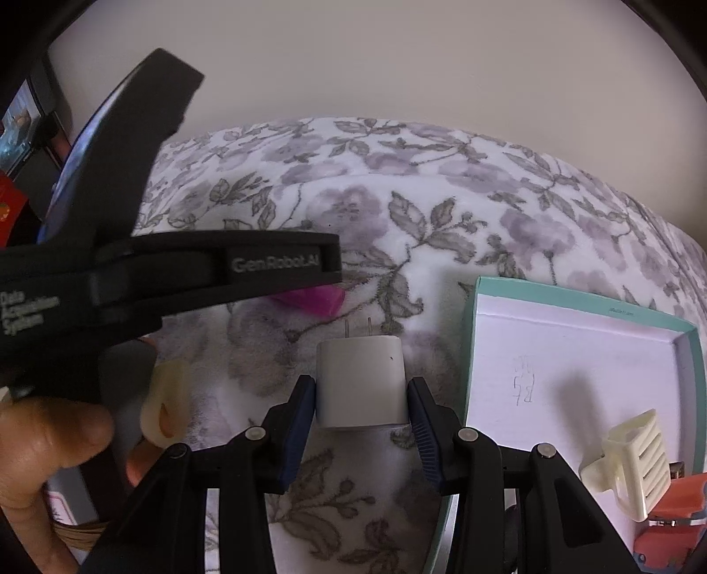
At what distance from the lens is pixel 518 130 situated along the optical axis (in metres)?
0.229

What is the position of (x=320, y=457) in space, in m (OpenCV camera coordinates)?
(-0.020, 0.075, 0.124)

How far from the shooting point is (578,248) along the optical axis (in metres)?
0.163

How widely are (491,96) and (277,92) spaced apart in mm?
292

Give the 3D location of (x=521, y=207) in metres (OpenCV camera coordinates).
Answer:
(0.137, -0.088, 0.188)

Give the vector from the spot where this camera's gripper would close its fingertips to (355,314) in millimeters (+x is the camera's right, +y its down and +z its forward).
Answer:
(-3, -35, 31)

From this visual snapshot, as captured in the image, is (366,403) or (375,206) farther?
(375,206)

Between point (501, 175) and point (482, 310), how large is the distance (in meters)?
0.157

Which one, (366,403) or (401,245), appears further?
(401,245)

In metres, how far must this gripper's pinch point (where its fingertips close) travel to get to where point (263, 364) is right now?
0.062

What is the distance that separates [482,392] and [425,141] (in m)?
0.256

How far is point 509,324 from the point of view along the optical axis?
0.142 m

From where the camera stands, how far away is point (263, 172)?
0.829ft

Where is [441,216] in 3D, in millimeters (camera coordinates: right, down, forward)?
(62, -71, 189)

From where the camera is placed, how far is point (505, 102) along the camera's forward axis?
20.9cm

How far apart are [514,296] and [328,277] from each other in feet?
0.333

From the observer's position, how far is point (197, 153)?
1.088 feet

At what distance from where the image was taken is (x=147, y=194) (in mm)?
300

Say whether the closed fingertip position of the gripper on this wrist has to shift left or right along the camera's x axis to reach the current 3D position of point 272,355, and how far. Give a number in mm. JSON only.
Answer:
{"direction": "left", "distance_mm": 52}

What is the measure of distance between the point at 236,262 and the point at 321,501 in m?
0.119

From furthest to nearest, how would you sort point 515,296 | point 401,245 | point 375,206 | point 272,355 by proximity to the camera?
point 375,206 > point 401,245 > point 272,355 > point 515,296

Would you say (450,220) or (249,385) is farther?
(450,220)

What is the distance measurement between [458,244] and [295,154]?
0.682 feet

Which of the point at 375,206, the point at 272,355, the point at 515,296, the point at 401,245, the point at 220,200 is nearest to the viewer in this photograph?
the point at 515,296

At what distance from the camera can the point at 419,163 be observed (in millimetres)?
226

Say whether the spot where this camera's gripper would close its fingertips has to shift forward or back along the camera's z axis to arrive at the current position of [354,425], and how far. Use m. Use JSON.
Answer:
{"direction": "back", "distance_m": 0.026}

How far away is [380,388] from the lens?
110 millimetres
